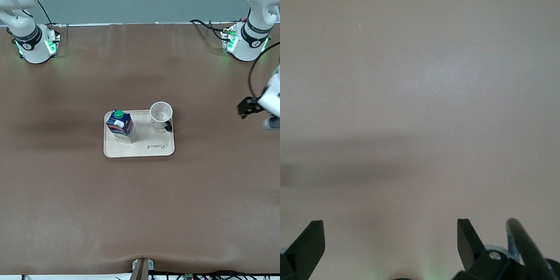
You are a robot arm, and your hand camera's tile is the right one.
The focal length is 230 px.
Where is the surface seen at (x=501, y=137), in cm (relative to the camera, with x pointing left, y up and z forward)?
(-22.2, 0.7, 62.8)

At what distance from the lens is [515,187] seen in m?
0.653

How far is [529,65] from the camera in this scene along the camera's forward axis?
1.962ft

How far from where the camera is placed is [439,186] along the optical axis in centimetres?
64.7

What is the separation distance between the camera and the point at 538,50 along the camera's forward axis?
1.943 ft

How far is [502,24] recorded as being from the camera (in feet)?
1.900

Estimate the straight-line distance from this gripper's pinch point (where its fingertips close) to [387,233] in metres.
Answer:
0.557

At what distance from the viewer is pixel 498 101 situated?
2.006 feet

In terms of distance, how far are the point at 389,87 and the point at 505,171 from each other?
1.296 feet

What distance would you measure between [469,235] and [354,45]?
576 mm

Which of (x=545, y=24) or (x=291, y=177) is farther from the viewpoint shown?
(x=291, y=177)

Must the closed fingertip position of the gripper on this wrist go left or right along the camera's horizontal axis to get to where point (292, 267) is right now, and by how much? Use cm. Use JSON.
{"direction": "left", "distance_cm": 4.1}

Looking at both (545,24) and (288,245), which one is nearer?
(545,24)

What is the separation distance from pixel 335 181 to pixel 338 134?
0.446ft

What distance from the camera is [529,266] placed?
0.325 ft

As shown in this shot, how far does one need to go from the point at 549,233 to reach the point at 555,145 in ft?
0.860

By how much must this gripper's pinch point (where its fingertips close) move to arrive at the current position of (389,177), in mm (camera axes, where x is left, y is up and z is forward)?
(65, -47, 477)

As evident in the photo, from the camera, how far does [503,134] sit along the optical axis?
0.627 m

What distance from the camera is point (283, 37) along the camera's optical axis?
1.864 feet

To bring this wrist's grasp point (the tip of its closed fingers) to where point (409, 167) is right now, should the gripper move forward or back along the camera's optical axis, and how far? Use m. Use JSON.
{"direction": "forward", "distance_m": 0.473}

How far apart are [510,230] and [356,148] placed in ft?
1.795

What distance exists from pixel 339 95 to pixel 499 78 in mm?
426

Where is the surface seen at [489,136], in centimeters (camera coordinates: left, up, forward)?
(-18.9, 1.0, 62.7)

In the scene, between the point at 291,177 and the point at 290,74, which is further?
the point at 291,177

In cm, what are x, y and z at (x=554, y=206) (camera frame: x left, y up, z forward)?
(-38.6, -19.0, 66.6)
